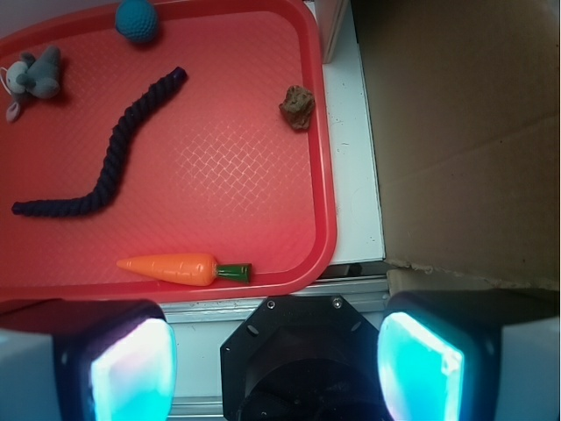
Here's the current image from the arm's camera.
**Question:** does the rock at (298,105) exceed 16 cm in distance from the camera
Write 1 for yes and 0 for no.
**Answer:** 1

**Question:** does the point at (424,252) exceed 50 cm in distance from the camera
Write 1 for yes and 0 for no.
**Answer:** 0

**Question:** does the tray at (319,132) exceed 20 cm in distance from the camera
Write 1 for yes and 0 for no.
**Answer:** 1

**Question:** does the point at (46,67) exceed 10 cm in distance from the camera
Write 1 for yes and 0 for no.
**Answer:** 1

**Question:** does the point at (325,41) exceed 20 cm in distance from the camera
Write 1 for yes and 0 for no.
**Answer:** 1

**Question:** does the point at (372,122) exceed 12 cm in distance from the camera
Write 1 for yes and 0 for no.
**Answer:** 1

